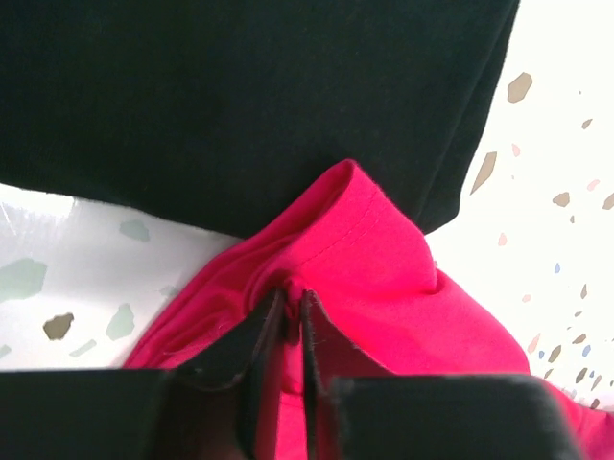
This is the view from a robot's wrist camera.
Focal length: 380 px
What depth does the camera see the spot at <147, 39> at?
I'd estimate 106 millimeters.
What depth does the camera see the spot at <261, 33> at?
I'd estimate 117 millimeters.
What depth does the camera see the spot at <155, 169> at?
I'd estimate 118 millimeters.
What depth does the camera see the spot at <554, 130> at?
I'd estimate 214 millimeters.
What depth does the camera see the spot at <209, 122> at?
I'd estimate 118 millimeters.
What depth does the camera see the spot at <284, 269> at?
I'd estimate 142 millimeters.
